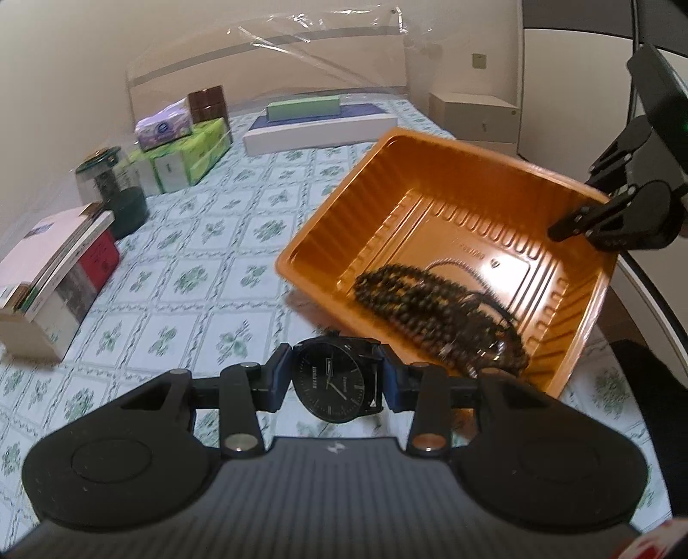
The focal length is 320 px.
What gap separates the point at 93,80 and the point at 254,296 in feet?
5.600

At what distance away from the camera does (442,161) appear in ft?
0.978

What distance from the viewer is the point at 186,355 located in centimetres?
27.8

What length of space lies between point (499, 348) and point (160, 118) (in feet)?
2.538

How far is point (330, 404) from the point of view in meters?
0.129

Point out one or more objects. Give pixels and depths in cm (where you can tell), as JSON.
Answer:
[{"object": "flower-patterned tablecloth", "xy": [185, 280], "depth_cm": 36.9}, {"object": "orange tray", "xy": [430, 224], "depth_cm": 32.0}, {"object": "long white box", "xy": [318, 128], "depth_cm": 66.2}, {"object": "black wristwatch", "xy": [336, 380], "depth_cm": 12.8}, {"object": "dark glass jar", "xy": [112, 189]}]

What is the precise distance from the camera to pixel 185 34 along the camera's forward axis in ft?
4.053

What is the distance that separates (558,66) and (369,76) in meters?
0.951

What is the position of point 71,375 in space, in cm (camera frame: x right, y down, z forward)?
(-30.2, 11.7, 25.9)

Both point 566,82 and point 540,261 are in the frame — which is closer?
point 540,261

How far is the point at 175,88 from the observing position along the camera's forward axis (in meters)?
1.397

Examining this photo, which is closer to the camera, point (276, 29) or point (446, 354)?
point (446, 354)

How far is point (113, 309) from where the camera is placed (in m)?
0.341

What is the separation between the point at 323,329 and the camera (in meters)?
0.291

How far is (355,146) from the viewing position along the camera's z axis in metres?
0.665

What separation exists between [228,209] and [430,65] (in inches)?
58.14

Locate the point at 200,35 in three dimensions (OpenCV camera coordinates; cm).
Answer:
(-72.0, -126.8, 124.2)

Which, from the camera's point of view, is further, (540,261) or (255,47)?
(255,47)
